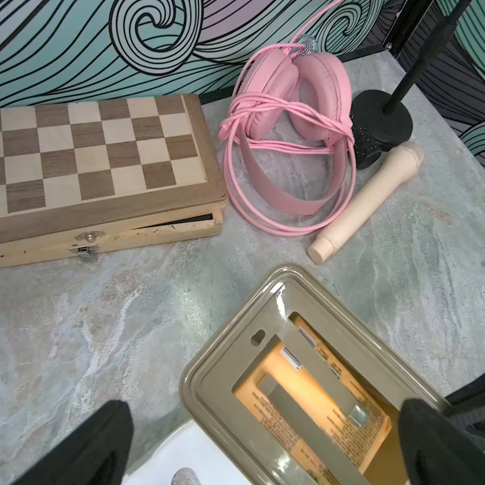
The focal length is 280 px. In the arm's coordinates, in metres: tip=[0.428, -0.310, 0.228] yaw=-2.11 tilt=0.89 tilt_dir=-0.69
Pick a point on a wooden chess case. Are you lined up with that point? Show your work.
Wooden chess case: pixel (55, 160)
Going straight down, the gripper lands at: (237, 400)
Gap right in the image ~ -0.183 m
Gap up in the image ~ 0.203 m
Image right, in the arm's axes = (cos(yaw), sin(yaw)) = (cos(-2.11), sin(-2.11)) = (-0.513, -0.858)
Image up, in the arm's axes = (-sin(yaw), cos(yaw)) = (0.858, -0.513)
Move = gap right * image right + gap up * image up = -0.183 * (-0.513, -0.858) + 0.203 * (0.858, -0.513) = (0.268, 0.053) m
Target = tip + move = (0.428, -0.310) + (0.268, 0.053) = (0.696, -0.257) m
Distance to move = sqrt(0.268**2 + 0.053**2) = 0.273 m
Lined up (within 0.02 m)? 0.273 >= 0.02, so no
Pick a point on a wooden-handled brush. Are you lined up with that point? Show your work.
Wooden-handled brush: pixel (367, 198)
Going straight down, the gripper lands at: (237, 400)
Gap right in the image ~ 0.171 m
Gap up in the image ~ 0.217 m
Image right, in the arm's axes = (cos(yaw), sin(yaw)) = (cos(-2.11), sin(-2.11)) = (-0.513, -0.858)
Image up, in the arm's axes = (-sin(yaw), cos(yaw)) = (0.858, -0.513)
Move = gap right * image right + gap up * image up = 0.171 * (-0.513, -0.858) + 0.217 * (0.858, -0.513) = (0.098, -0.258) m
Target = tip + move = (0.428, -0.310) + (0.098, -0.258) = (0.526, -0.568) m
Distance to move = sqrt(0.098**2 + (-0.258)**2) = 0.276 m
Lined up (within 0.02 m)? 0.276 >= 0.02, so no
